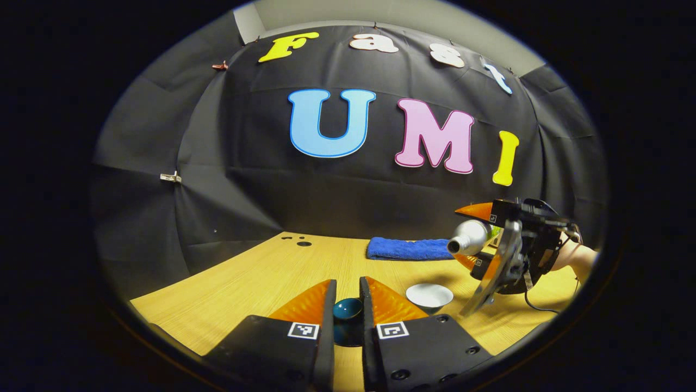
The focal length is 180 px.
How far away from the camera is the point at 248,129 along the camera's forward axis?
566 millimetres

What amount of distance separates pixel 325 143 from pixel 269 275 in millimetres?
507

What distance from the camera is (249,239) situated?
64.1cm

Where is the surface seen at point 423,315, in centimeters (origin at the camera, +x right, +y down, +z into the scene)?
(4.7, 8.1, 7.4)

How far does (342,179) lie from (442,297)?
0.532 metres

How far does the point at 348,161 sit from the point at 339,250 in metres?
0.356

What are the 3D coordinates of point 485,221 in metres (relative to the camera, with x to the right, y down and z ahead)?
(0.231, 0.045, 0.218)

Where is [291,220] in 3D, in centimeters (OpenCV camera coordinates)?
(-23.3, 10.4, 68.4)

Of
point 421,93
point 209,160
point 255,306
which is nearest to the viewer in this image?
point 255,306

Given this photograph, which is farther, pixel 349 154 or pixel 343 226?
pixel 343 226

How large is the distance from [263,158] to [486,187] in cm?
98.2

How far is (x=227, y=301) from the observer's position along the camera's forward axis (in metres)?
0.179

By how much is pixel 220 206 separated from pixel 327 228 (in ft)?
1.508

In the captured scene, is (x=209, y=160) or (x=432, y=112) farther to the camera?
(x=432, y=112)

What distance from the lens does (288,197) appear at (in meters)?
0.655

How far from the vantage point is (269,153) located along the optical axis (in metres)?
0.597

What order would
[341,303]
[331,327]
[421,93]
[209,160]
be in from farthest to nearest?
[421,93] → [209,160] → [341,303] → [331,327]

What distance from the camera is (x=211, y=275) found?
23.9cm

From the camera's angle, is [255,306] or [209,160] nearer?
[255,306]

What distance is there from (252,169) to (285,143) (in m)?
0.181

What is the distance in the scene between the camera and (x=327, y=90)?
55.3 cm

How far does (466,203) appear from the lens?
0.634m

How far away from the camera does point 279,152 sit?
59.8 centimetres
